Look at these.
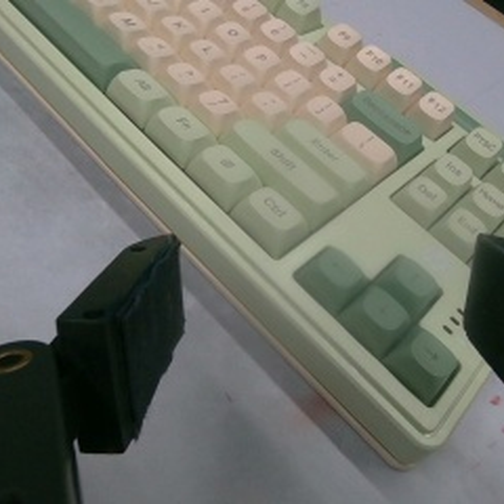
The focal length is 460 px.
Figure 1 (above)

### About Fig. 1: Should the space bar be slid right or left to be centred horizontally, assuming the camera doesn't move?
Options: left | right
right

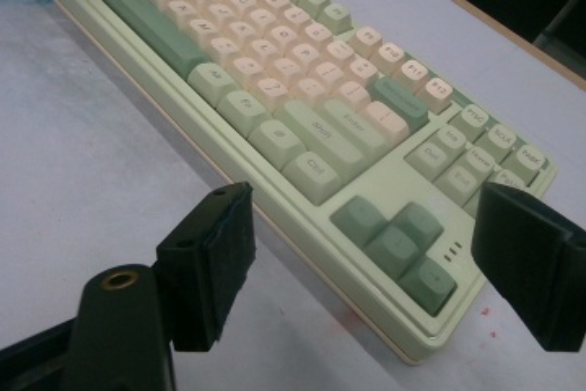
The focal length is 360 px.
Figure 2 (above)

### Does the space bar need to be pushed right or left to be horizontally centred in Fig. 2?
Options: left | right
right

